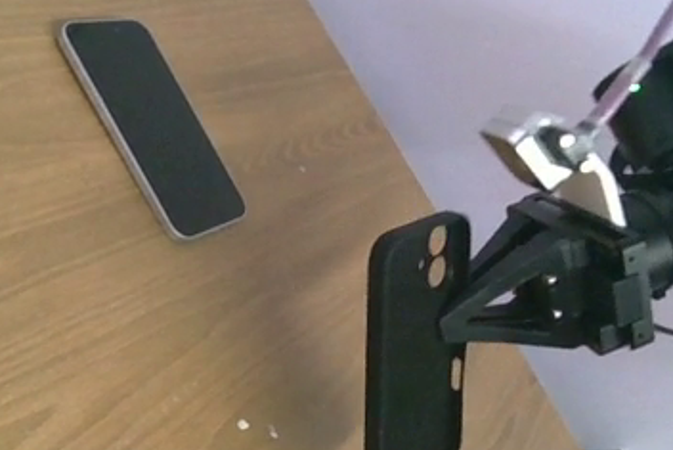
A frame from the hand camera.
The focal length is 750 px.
Query: What's the range from the camera to the black phone? Tell me briefly.
Result: Along the camera's viewing axis, the black phone is 45.6 cm out.
Query: Give me a length estimate for the black phone. Tell me briefly.
Result: End to end, the black phone spans about 14.7 cm.
